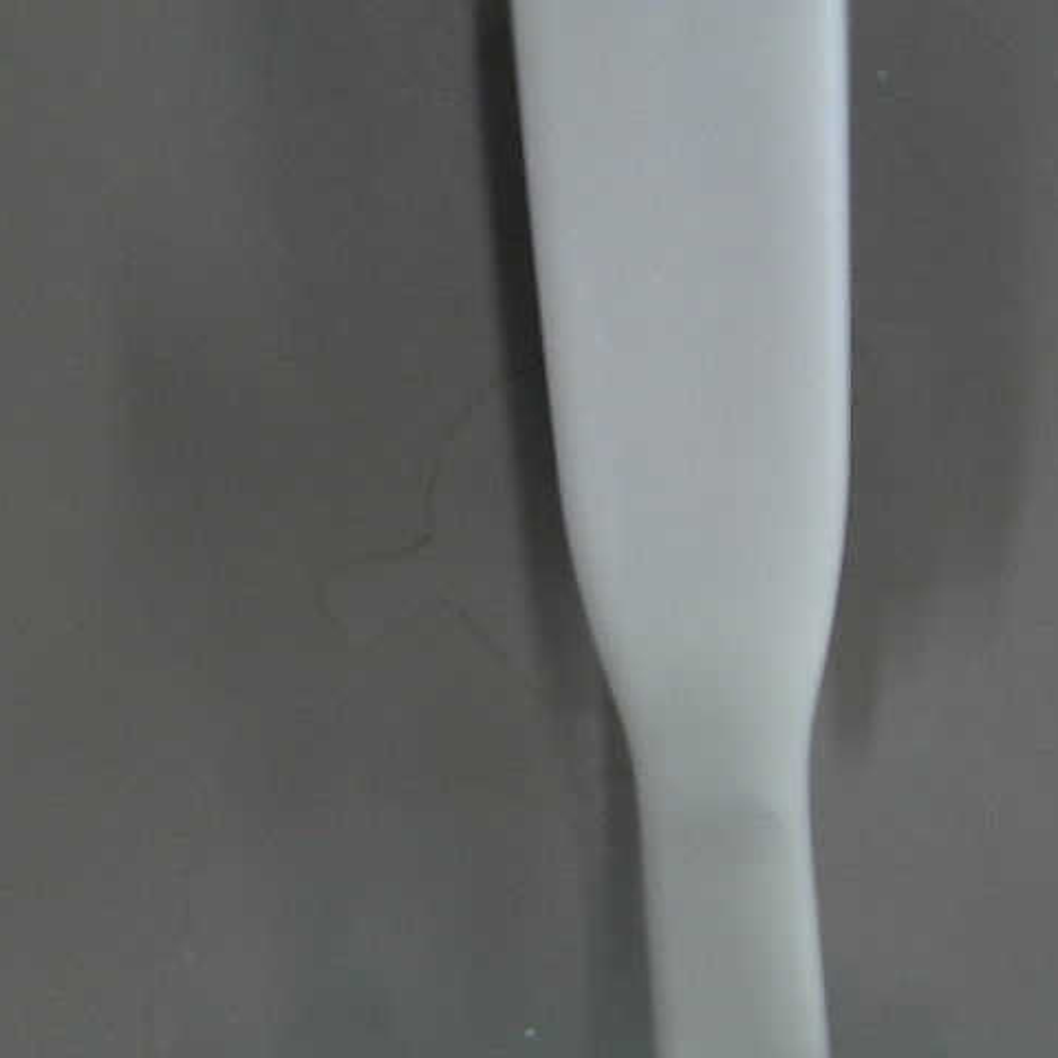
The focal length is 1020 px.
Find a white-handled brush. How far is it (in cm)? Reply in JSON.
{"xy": [682, 122], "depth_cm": 14.0}
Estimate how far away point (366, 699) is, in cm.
19.7
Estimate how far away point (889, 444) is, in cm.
18.8
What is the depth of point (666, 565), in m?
0.157
